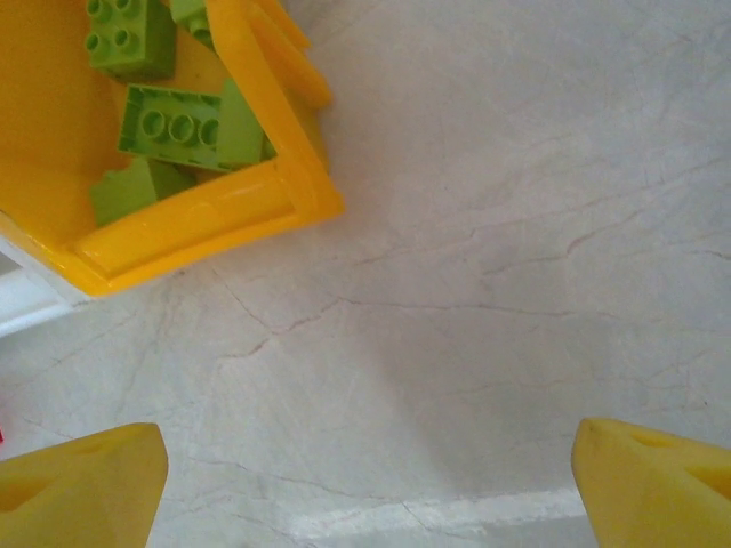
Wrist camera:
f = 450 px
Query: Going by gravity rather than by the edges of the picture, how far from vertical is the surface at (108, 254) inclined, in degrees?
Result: About 49 deg.
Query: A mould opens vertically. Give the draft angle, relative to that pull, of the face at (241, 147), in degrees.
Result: About 87 deg.
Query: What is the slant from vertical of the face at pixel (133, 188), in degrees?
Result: About 87 deg.
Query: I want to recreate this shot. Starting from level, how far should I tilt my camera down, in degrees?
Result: About 72 deg.
